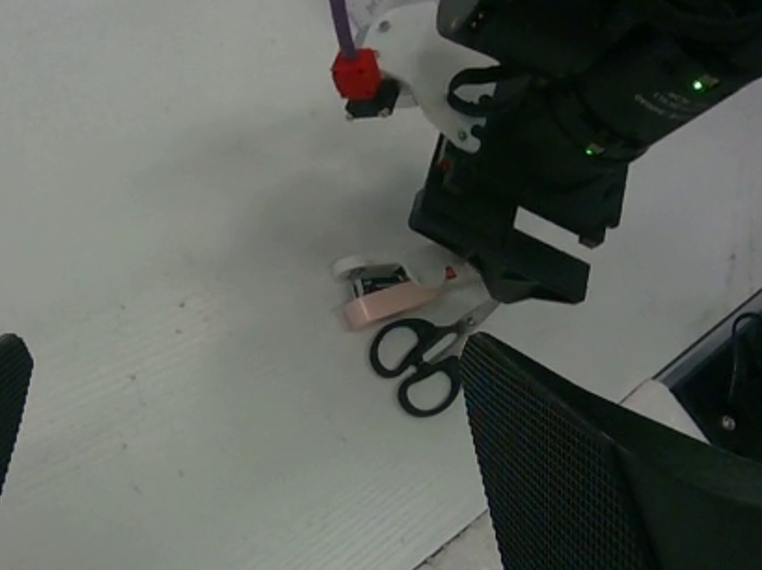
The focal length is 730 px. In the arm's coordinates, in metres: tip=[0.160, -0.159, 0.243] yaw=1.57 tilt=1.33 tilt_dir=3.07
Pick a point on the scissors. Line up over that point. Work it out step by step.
Scissors: pixel (414, 360)
Where the gripper would land: (120, 530)
Error right in the picture ~ 0.164 m
Error up in the picture ~ 0.101 m
Picture right, in the arm's axes = (cos(yaw), sin(yaw)) = (cos(1.57), sin(1.57)) = (0.001, 1.000)
Picture up, in the arm's axes = (-sin(yaw), cos(yaw)) = (-1.000, 0.001)
Move = error right * picture right + error up * picture up = 0.164 * (0.001, 1.000) + 0.101 * (-1.000, 0.001) = (-0.101, 0.164) m
New position = tip + move = (0.160, -0.159) + (-0.101, 0.164) = (0.059, 0.005) m
Distance to move = sqrt((-0.101)**2 + 0.164**2) = 0.193 m
Lined up before the move (within 0.02 m)? 0.193 >= 0.02, so no
